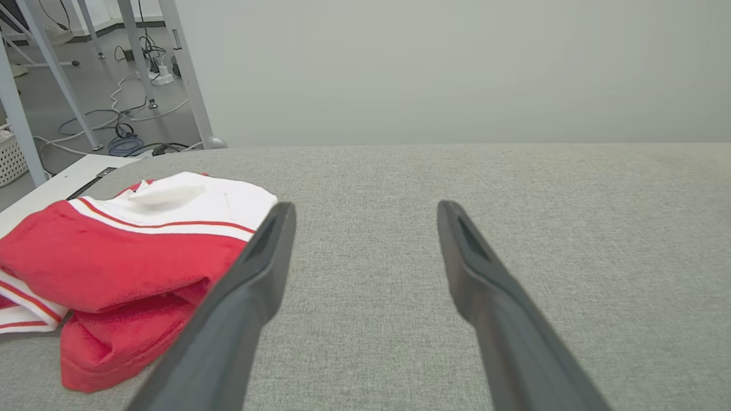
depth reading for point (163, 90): 64.7 in
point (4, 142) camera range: 38.2 in
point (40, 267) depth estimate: 8.7 in
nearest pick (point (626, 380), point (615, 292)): point (626, 380)
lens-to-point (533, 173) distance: 15.3 in
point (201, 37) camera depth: 23.4 in
